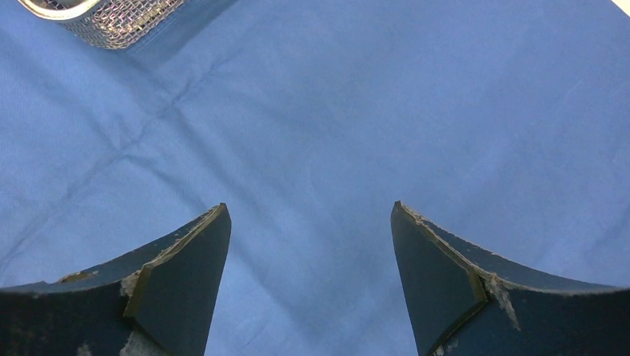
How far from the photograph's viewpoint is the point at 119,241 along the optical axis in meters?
0.255

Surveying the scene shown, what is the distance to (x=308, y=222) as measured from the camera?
27.0 cm

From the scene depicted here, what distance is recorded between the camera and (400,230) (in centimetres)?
13.4

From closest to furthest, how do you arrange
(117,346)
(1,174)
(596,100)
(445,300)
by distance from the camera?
(117,346)
(445,300)
(1,174)
(596,100)

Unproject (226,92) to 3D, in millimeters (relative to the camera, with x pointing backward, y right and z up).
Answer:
(-277, -71, 69)

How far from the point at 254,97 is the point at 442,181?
168mm

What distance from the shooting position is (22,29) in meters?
0.268

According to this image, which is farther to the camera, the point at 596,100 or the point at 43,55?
the point at 596,100

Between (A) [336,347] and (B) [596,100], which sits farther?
(B) [596,100]

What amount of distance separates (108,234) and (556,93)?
38.7 centimetres

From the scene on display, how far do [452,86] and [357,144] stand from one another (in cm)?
9.9

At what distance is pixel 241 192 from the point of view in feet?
0.880

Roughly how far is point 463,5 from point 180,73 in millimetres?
254

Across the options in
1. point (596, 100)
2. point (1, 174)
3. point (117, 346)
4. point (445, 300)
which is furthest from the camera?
point (596, 100)

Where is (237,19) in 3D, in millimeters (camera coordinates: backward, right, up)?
(-286, -65, 133)

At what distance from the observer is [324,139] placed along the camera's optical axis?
0.918ft

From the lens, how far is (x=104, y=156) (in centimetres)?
26.2

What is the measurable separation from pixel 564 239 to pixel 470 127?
0.397 ft

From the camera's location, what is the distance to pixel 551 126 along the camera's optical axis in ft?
0.978

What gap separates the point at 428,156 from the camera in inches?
11.24

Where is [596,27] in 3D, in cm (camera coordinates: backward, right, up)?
(-31.4, 25.9, 13.9)

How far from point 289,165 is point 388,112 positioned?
0.307 feet

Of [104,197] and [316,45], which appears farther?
[316,45]
